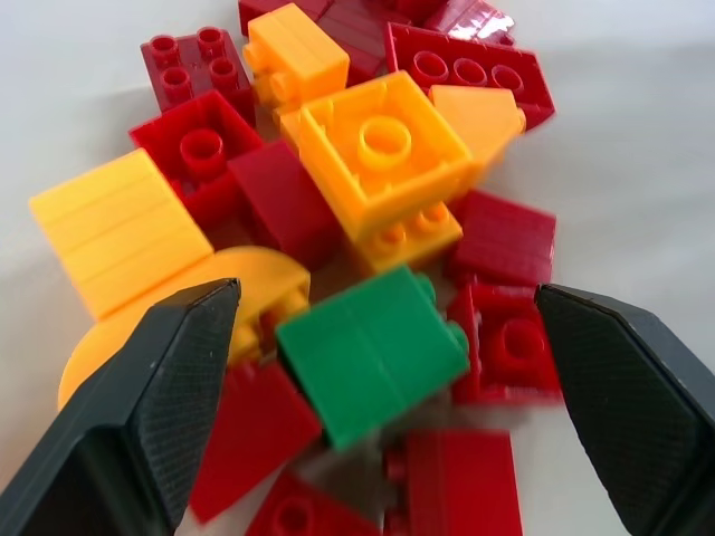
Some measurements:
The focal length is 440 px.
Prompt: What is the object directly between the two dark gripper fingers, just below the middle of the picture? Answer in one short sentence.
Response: It is a green toy building block.

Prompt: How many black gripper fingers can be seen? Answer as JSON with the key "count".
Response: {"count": 2}

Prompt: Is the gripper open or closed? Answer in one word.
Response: Open

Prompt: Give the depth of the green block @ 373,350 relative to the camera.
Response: 10.6 cm

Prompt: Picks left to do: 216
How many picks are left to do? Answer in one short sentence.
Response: There are 216 picks left to do.

